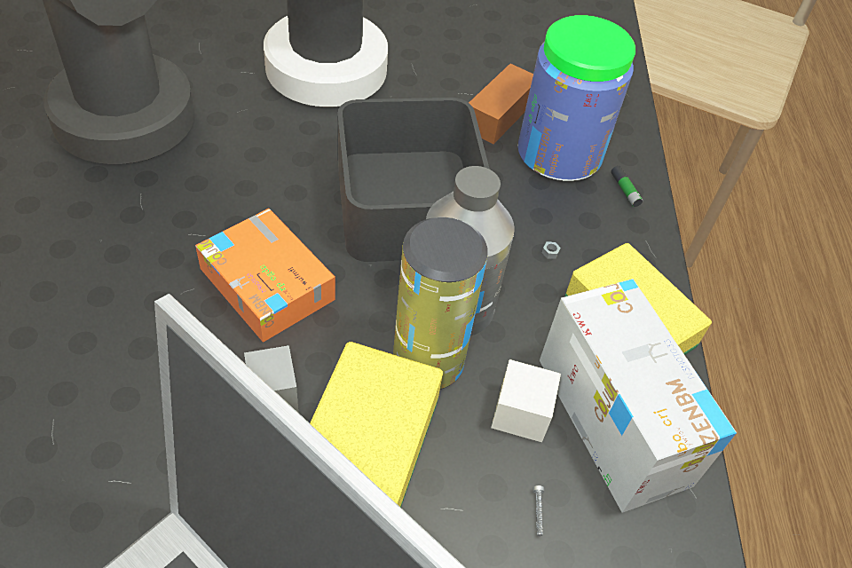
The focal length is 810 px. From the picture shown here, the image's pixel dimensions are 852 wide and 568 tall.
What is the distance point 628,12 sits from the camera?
0.92 meters

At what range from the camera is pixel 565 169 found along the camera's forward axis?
717mm

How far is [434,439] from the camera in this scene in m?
0.56

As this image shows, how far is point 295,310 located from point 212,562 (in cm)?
19.1

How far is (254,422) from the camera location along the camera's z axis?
0.35 m

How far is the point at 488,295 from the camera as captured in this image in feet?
1.92

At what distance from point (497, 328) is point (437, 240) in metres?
0.15

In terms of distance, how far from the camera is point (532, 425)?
553mm

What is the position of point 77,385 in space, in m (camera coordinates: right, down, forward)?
(-0.244, 0.071, 0.565)

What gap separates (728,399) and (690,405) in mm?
1325

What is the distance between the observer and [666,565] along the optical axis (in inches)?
20.43

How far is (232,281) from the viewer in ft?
1.96

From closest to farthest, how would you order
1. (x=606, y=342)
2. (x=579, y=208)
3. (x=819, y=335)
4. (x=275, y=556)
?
(x=275, y=556), (x=606, y=342), (x=579, y=208), (x=819, y=335)

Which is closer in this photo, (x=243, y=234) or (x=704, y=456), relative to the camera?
(x=704, y=456)

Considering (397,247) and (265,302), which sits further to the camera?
(397,247)

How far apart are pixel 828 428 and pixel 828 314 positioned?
319mm

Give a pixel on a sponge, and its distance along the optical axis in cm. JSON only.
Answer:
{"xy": [379, 414], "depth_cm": 52.5}

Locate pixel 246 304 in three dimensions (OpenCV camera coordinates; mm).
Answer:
(-131, 15, 586)
